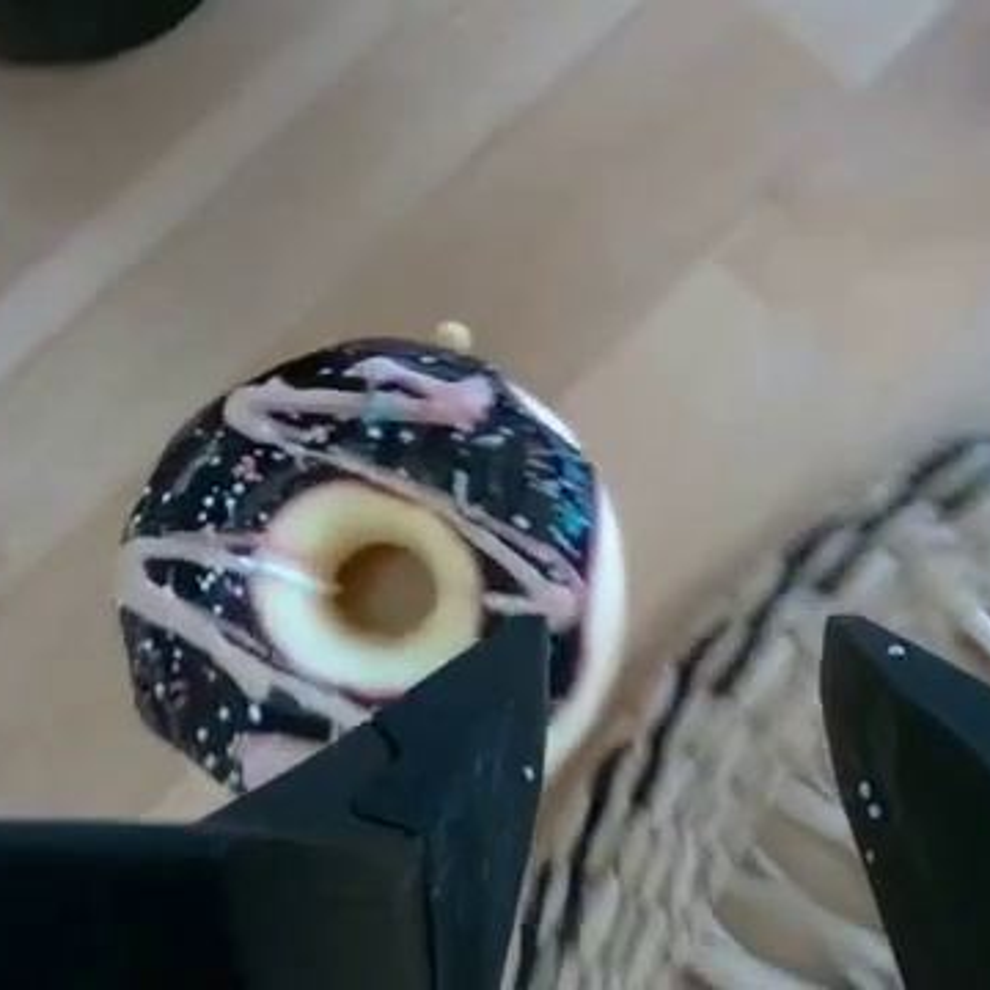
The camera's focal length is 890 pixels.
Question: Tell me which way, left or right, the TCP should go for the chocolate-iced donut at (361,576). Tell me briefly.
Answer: Left!

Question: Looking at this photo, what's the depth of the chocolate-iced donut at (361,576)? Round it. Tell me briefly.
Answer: Roughly 6in from the viewpoint.

